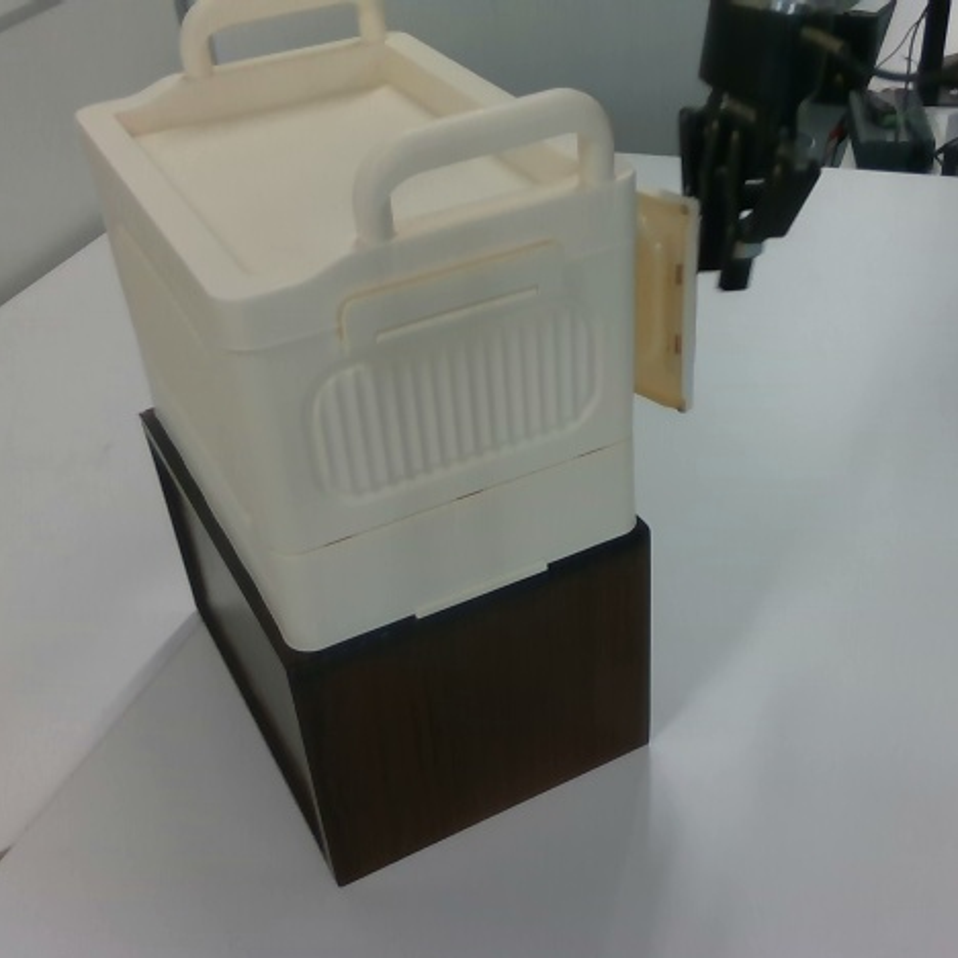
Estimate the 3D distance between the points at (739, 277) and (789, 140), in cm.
9.6
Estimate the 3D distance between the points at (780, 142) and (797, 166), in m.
0.021
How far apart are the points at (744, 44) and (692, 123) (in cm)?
10.2
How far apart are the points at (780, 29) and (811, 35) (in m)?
0.021
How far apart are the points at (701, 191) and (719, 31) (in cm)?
11.3
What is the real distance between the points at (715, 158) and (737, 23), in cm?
9.4
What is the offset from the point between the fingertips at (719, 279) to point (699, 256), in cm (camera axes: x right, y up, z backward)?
-1.4, 1.6, -0.2
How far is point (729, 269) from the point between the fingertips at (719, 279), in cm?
2.5
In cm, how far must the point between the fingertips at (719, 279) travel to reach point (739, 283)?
2.6
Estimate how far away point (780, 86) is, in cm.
74.1
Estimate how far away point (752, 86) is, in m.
0.742
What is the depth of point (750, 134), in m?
0.770
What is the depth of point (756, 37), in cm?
72.9
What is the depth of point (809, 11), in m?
0.729
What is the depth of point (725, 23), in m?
0.738
